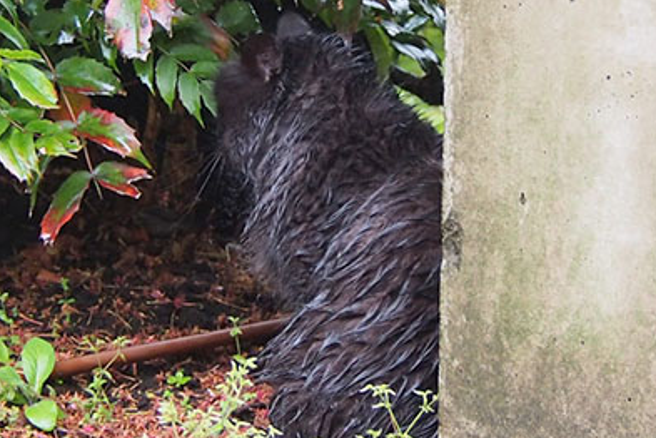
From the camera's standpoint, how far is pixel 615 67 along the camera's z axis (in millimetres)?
4744

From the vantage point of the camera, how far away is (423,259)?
6611 mm

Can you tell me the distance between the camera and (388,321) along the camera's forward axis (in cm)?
662

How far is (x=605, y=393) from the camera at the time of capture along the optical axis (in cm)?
482

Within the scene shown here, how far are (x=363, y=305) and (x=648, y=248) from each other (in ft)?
7.08

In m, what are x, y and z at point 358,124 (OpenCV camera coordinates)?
(0.09, -0.29, 7.99)

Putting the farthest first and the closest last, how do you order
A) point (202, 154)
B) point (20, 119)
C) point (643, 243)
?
point (202, 154) → point (20, 119) → point (643, 243)

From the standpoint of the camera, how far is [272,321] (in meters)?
8.94

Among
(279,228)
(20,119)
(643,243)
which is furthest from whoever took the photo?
(279,228)

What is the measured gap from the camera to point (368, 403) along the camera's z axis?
21.8 feet

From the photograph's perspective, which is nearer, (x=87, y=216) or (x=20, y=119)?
(x=20, y=119)

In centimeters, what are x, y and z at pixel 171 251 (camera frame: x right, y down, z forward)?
(-60, 12, 1007)

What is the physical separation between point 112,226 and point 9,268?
54 centimetres

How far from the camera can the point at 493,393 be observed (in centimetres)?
511

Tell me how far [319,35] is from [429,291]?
6.58 ft

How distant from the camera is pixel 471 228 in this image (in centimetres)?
516

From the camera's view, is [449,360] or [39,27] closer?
[449,360]

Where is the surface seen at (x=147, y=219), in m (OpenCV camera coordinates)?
(-0.69, 0.00, 10.13)

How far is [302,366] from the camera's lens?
277 inches

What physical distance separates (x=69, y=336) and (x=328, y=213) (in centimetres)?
145

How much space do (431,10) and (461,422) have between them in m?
4.72

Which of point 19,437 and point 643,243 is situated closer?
point 643,243

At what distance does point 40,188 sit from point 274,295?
1.70 meters
